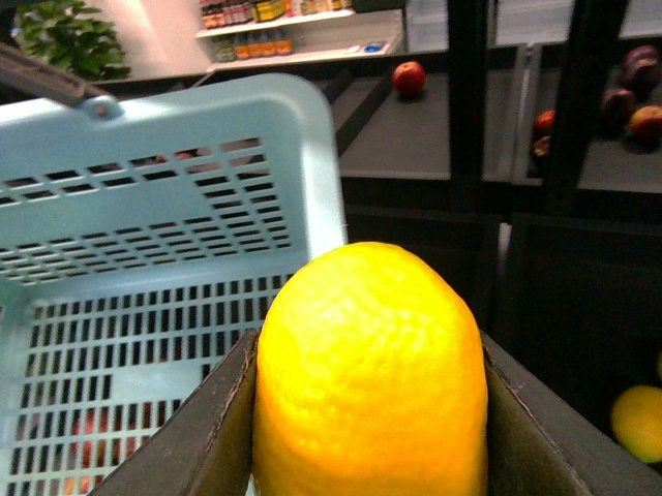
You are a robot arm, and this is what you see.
**What distance separates the lemon at 369,340 from the camera in centimetres?**
7.2 cm

**Planning a pinch grasp on the red apple at 409,76: how wide is it in centimetres?**
10.4 cm

**Tell me the distance from the camera to the yellow fruit at 637,423. [centimetres]**
46.6 cm

**How far is the lemon at 369,340 to the red apple at 409,76 in centimetres?**
132.5 cm

**I want to know how far the red apple at 409,76 is from the camera. [centimetres]**
125.3 cm

